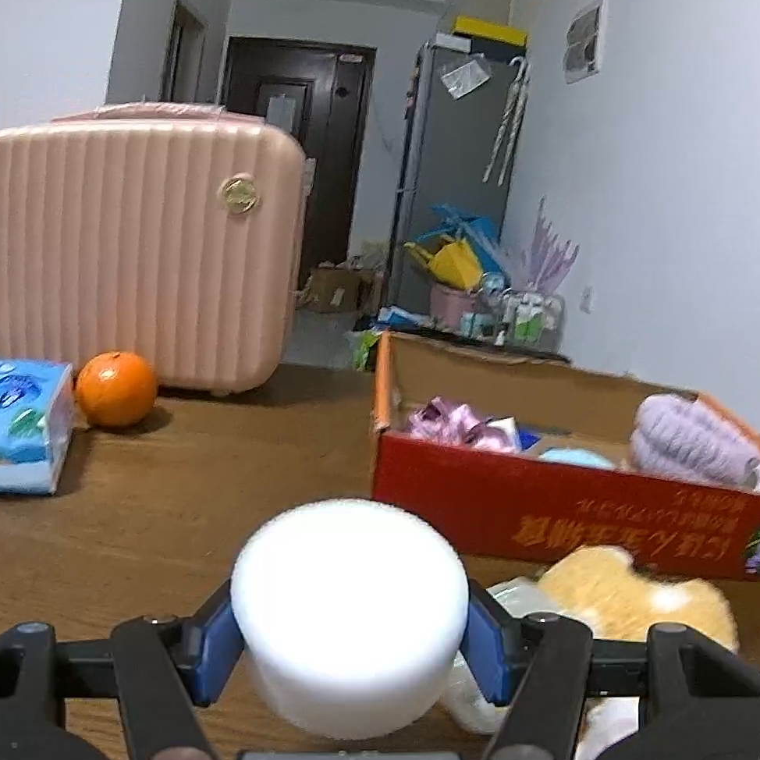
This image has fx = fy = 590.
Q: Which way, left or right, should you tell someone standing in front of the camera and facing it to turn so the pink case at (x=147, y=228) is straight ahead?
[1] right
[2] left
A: [1] right
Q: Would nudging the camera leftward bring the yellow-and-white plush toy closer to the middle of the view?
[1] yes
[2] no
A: [2] no
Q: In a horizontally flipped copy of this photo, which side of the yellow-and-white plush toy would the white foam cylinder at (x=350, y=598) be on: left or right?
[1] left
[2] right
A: [2] right
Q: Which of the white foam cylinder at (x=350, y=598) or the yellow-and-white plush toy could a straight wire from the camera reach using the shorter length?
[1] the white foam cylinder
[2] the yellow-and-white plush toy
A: [1] the white foam cylinder
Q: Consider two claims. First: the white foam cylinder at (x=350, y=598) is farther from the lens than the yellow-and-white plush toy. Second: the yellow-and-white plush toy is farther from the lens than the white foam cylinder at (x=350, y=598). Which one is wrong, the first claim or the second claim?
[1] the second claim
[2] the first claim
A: [2] the first claim
